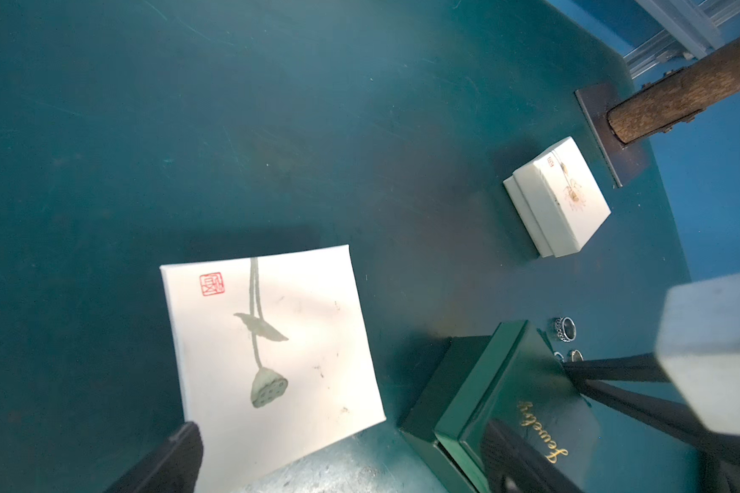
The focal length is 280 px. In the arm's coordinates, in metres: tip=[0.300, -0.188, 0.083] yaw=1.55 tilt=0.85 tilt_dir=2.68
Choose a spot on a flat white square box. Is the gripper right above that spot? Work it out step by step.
Flat white square box: pixel (269, 340)
Where the gripper would land: (307, 399)
Gap right in the image ≈ -0.018 m
Gap up in the image ≈ 0.024 m
Image right, in the arm's axes = (cos(yaw), sin(yaw)) = (cos(1.55), sin(1.55)) = (0.021, 1.000)
Image up, in the arm's axes = (-sin(yaw), cos(yaw)) = (-1.000, 0.021)
Move = gap right × image right + gap up × image up = -0.018 × (0.021, 1.000) + 0.024 × (-1.000, 0.021) = (-0.024, -0.017) m
Target = tip + move = (0.300, -0.188) + (-0.024, -0.017) = (0.276, -0.205) m
Length of the move = √((-0.024)² + (-0.017)²) = 0.029 m
Lined up (within 0.02 m)? 0.029 ≥ 0.02, so no
